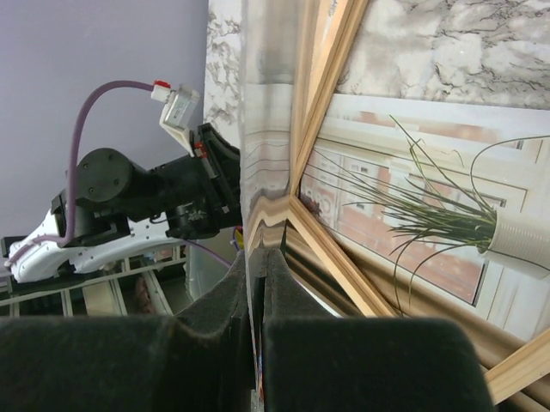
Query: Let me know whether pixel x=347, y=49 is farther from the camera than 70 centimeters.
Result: No.
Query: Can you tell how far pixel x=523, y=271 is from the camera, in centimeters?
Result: It's roughly 25.3 centimeters from the lens.
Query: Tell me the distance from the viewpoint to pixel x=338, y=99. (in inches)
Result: Maybe 15.4 inches.
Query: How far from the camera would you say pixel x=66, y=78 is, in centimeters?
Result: About 63.2 centimeters from the camera.
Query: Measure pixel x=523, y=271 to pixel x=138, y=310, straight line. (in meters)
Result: Just about 2.781 meters.
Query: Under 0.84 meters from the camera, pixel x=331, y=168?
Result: Yes.
